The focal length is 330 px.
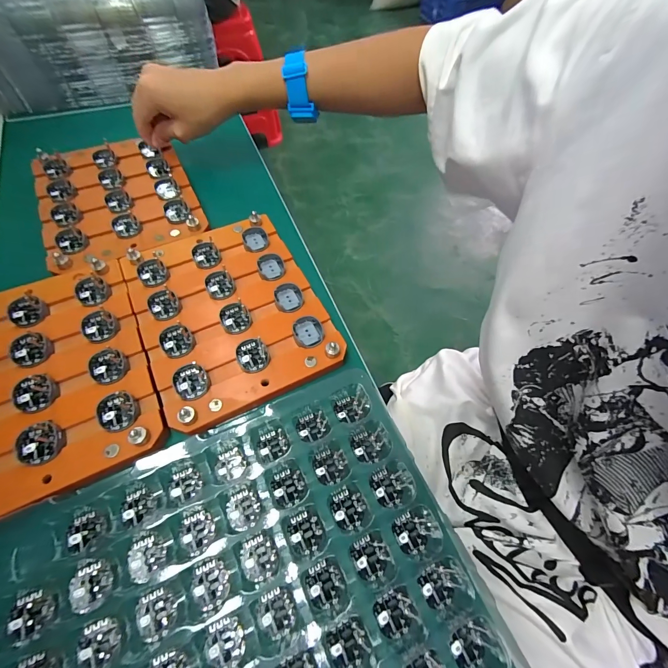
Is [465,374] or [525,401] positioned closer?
[525,401]

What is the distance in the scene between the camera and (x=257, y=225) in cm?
34.5

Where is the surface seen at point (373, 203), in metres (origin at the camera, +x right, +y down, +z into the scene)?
(0.177, -0.584, 1.488)

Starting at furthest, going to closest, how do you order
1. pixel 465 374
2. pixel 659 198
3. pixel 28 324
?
pixel 465 374 > pixel 28 324 > pixel 659 198

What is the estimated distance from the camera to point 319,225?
1.379m

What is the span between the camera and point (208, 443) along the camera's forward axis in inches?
9.78

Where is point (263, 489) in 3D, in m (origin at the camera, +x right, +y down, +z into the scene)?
(-0.049, 0.109, 0.235)

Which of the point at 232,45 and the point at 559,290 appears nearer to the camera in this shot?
the point at 559,290

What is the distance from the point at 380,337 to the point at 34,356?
0.952m

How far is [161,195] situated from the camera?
359 mm

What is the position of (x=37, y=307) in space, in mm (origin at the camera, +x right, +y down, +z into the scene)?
(-251, -22, 282)

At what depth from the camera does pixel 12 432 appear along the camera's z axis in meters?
0.234

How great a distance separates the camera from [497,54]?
0.245 m

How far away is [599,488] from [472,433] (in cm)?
12.0

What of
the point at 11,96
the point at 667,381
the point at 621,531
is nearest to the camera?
the point at 667,381

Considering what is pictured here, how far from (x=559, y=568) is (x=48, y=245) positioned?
1.878 ft

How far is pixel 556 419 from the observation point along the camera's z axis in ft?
0.962

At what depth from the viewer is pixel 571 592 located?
11.22 inches

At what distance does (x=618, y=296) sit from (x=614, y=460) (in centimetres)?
12.5

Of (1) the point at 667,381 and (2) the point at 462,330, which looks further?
(2) the point at 462,330

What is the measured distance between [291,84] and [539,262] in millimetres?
282

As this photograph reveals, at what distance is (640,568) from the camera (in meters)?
0.251

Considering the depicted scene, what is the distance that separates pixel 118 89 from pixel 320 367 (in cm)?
49.9
